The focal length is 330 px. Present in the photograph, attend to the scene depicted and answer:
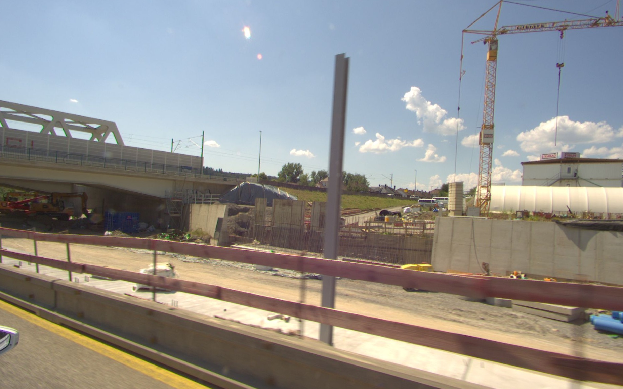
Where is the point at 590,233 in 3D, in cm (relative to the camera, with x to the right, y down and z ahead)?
(1782, 237, 2103)

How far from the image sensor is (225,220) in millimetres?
37813

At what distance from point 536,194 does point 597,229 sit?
32301 millimetres

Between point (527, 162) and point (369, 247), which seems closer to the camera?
point (369, 247)

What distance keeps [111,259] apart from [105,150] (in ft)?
121

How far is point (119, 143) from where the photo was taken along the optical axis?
177 feet

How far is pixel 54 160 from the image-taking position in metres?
39.1

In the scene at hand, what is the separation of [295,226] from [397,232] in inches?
442

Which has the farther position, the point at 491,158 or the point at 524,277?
the point at 491,158

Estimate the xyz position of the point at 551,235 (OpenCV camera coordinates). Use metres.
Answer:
(16.04, 2.62, 22.04)

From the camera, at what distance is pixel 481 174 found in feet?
128

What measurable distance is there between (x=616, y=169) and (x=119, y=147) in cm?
8381

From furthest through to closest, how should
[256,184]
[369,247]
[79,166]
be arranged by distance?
[256,184] → [79,166] → [369,247]

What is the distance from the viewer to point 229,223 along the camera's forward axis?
41933mm

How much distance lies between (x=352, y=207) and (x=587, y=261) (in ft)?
155

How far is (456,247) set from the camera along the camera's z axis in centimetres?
2476

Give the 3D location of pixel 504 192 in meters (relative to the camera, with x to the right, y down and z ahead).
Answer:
(30.20, -0.29, 51.61)

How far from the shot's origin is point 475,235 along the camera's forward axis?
2431 centimetres

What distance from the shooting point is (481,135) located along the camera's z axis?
1554 inches

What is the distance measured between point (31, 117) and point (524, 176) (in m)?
88.9

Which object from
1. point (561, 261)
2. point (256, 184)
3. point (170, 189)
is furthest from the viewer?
point (256, 184)

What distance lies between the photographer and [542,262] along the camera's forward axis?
21890 millimetres

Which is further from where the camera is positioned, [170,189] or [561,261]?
[170,189]
